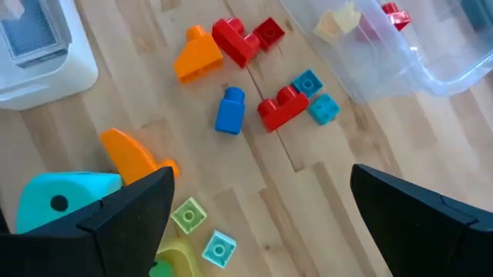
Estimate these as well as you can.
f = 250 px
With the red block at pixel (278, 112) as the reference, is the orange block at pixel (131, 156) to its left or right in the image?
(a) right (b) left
(b) left
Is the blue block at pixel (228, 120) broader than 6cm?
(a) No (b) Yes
(a) No
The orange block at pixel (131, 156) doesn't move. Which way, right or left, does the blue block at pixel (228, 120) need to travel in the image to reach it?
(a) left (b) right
(a) left
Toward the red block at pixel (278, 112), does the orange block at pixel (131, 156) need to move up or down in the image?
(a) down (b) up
(b) up
